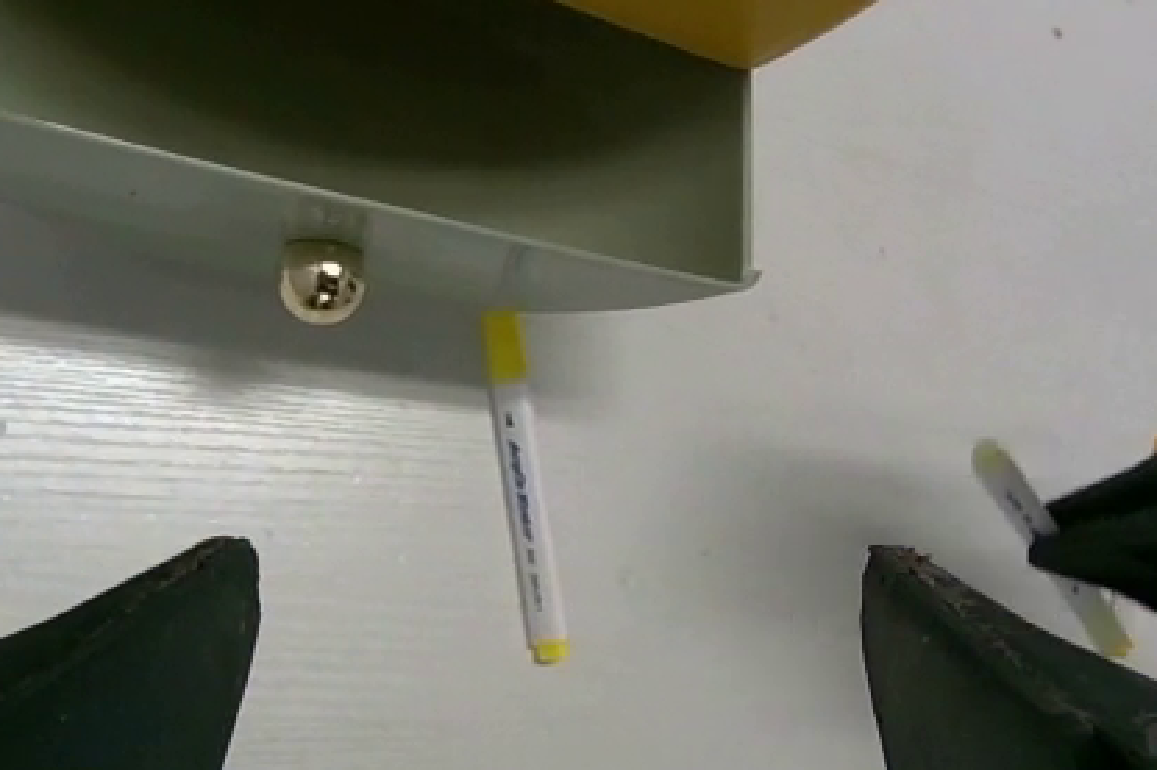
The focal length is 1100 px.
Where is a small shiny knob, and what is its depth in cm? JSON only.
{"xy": [321, 273], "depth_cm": 26.6}
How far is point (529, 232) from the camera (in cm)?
32.7
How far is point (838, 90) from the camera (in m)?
0.46
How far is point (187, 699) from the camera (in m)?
0.12
